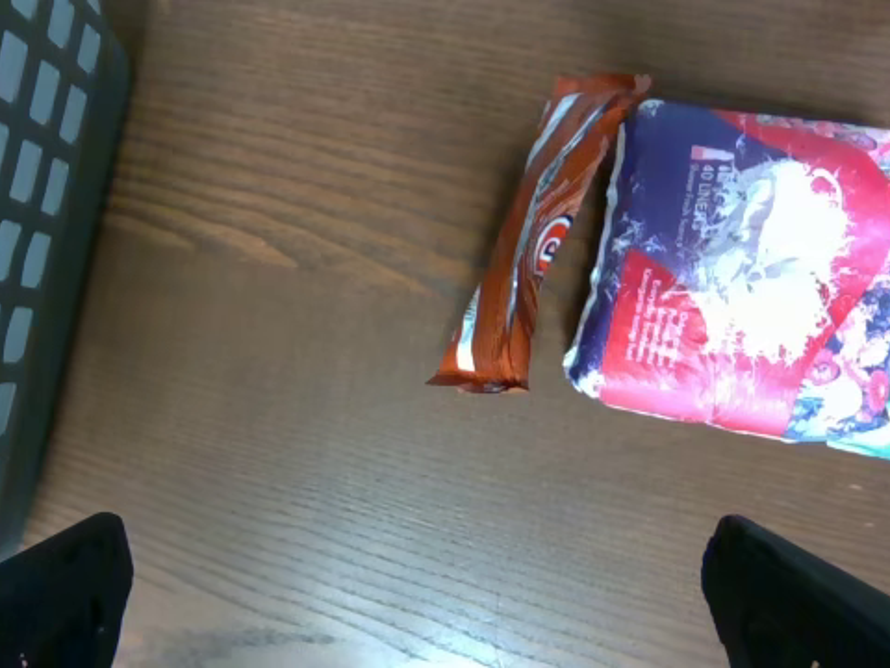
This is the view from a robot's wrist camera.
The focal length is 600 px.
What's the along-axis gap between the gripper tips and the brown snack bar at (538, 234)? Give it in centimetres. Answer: about 21.0 centimetres
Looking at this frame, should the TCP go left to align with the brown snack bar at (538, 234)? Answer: no
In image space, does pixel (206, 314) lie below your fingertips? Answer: no
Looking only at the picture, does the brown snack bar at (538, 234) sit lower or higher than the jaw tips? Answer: higher
